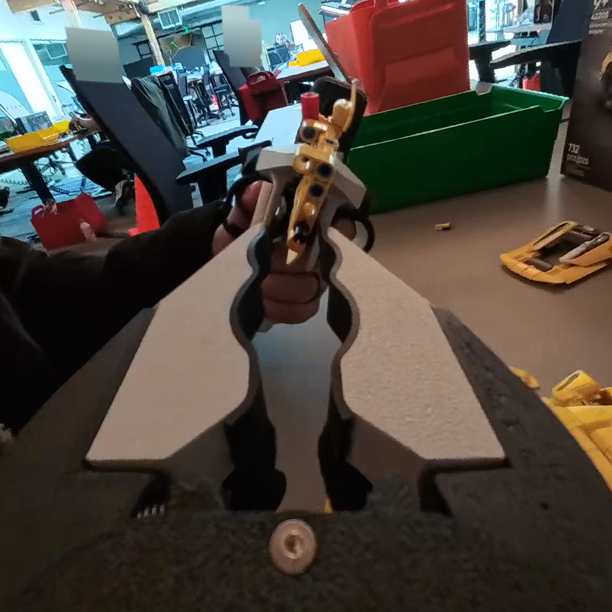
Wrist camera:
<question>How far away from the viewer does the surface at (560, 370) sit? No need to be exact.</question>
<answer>around 29cm</answer>
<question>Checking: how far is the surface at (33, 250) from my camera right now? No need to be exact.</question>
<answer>around 38cm</answer>
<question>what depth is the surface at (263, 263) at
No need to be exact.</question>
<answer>around 12cm</answer>
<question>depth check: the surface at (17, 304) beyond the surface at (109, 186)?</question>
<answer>no</answer>
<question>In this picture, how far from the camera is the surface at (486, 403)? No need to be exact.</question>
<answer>around 7cm</answer>
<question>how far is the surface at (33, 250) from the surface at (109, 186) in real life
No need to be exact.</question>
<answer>around 352cm</answer>
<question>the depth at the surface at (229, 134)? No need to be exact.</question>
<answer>around 144cm</answer>
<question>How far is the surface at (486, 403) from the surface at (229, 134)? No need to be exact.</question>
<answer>around 155cm</answer>
